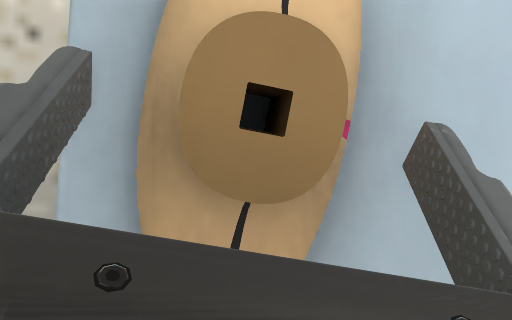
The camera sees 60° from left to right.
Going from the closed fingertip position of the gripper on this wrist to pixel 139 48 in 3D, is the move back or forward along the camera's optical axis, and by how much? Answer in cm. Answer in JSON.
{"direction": "forward", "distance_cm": 3.7}

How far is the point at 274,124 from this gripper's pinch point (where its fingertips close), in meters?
0.019

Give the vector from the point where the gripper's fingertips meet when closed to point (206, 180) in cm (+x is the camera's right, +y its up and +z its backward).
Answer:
(-1.7, -2.3, 0.9)

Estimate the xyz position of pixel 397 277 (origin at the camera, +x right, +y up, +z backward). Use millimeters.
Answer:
(22, -18, -70)

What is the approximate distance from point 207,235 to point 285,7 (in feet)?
0.265

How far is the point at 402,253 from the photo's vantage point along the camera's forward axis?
21.1cm

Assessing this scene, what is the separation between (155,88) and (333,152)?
68 mm

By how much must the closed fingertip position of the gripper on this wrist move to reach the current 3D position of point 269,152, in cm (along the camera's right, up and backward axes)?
(0.3, -1.4, 0.8)

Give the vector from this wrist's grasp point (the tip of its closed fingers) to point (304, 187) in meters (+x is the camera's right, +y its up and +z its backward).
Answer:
(0.015, -0.025, 0.006)

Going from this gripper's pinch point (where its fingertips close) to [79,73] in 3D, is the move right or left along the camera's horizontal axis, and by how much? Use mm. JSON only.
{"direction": "left", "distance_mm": 52}

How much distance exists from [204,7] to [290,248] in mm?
89

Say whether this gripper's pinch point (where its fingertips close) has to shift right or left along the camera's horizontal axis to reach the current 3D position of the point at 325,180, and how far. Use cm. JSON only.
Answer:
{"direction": "right", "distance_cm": 2.3}

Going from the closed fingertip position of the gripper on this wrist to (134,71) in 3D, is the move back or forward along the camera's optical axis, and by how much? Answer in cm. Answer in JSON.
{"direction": "forward", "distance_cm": 3.8}

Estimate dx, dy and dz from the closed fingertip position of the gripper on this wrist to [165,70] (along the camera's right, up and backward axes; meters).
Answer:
(-0.033, 0.015, -0.004)

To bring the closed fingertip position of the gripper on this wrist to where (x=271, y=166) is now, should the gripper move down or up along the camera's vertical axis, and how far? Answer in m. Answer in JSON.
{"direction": "down", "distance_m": 0.018}

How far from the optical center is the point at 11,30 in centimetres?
85.3

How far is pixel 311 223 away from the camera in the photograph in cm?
16.5

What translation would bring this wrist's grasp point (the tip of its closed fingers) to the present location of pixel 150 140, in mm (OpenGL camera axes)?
(-39, -9, -10)

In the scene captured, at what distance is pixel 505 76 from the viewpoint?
0.680 ft

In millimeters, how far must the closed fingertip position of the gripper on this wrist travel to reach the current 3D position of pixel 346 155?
66
